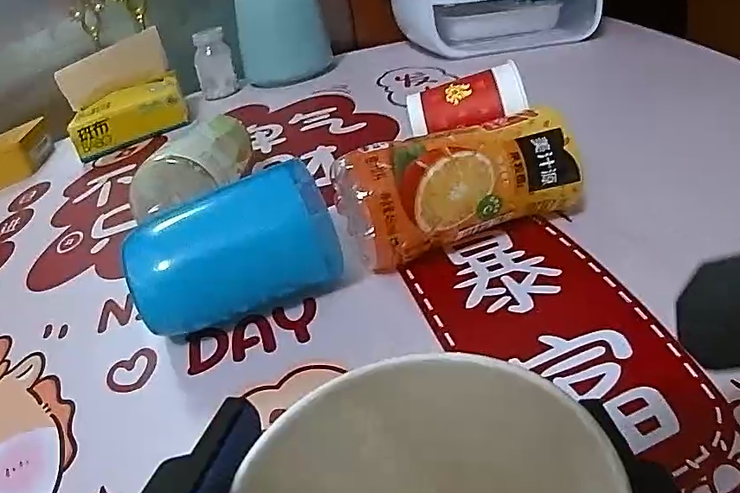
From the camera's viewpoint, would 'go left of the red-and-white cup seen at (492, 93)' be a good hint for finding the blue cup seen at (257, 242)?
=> Yes.
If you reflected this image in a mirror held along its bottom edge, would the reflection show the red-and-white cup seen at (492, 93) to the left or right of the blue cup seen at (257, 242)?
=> Right.
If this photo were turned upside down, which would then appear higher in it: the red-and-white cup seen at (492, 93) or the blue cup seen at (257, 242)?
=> The blue cup.
